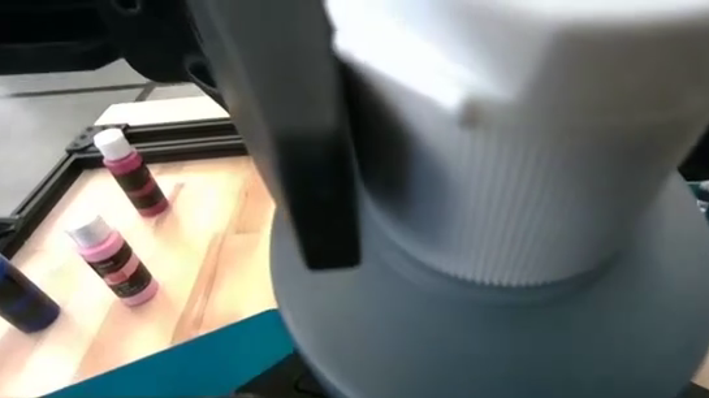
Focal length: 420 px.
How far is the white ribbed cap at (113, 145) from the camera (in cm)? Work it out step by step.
Real size: about 3.6 cm
Endpoints: (102, 130), (123, 158)
Size in the image = sqrt((123 - 102)^2 + (158 - 130)^2) = 35 px
Depth = focal length * real size / size in the image = 420 * 3.6 / 35 = 43.2 cm
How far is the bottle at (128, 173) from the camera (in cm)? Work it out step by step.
Real size: about 3.4 cm
Endpoints: (117, 182), (143, 163)
Size in the image = sqrt((143 - 117)^2 + (182 - 163)^2) = 32 px
Depth = focal length * real size / size in the image = 420 * 3.4 / 32 = 44.6 cm
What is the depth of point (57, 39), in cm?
9.0
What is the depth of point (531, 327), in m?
0.06
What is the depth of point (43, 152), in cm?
219.8
